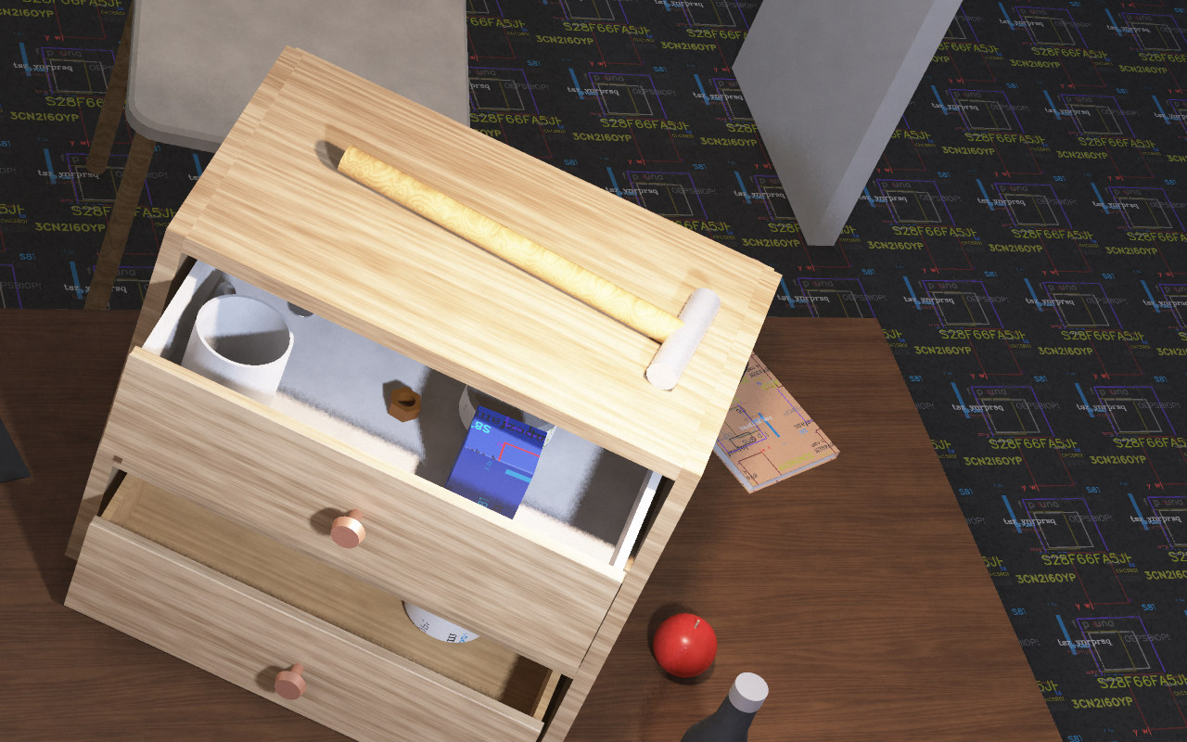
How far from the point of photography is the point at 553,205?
268.4 cm

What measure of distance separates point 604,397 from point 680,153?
2305 mm

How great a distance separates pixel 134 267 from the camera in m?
4.28

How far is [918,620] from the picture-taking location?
10.135ft

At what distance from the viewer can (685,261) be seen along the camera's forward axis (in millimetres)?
2689

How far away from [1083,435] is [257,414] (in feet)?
8.03

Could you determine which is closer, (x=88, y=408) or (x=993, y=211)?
(x=88, y=408)

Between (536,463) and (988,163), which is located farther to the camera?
(988,163)

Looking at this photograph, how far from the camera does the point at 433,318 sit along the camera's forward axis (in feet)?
8.35

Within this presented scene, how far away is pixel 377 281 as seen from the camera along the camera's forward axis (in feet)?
8.37

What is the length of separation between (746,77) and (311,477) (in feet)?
8.49

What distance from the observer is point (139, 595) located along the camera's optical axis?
270.6 cm

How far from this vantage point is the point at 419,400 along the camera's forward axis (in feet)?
8.68

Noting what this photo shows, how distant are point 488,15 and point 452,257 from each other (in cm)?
234.5

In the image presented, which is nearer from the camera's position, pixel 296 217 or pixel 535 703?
pixel 296 217

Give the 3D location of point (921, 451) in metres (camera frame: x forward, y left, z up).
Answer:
(3.256, -0.343, -0.084)

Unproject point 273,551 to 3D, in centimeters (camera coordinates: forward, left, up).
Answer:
(285.9, 29.4, -16.6)
